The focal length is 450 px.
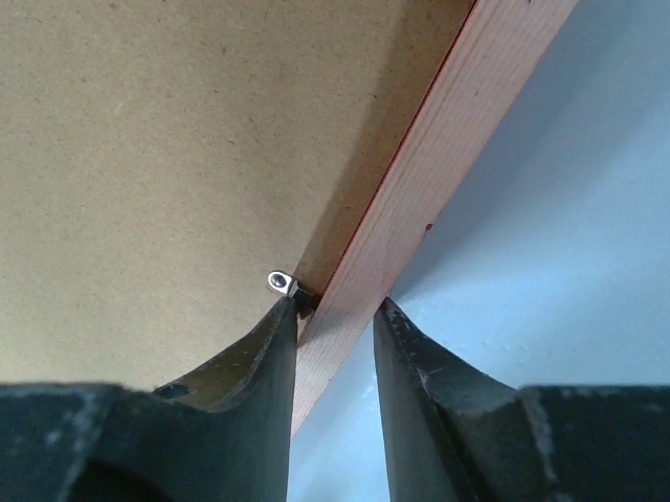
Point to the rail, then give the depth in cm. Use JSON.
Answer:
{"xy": [455, 136], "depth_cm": 10.1}

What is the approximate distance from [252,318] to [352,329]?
0.045m

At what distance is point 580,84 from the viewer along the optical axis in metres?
0.099

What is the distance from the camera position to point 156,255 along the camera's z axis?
6.37 inches

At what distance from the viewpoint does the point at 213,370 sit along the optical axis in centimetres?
8.4

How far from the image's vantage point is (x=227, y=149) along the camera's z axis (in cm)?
13.0

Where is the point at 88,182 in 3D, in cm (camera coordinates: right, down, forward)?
(-8.2, -2.3, 15.0)

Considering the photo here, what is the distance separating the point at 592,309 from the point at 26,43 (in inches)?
7.06

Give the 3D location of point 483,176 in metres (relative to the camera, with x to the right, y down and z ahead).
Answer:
(0.038, -0.019, 0.117)

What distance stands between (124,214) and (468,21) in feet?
0.404

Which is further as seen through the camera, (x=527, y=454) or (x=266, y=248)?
(x=266, y=248)

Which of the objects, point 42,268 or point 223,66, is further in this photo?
point 42,268

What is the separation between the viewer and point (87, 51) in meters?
0.124

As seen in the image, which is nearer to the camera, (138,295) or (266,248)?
(266,248)

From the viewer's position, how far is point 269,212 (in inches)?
5.47

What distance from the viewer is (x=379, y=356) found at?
13.3cm

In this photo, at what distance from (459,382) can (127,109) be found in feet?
0.384

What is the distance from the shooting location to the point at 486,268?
131 mm
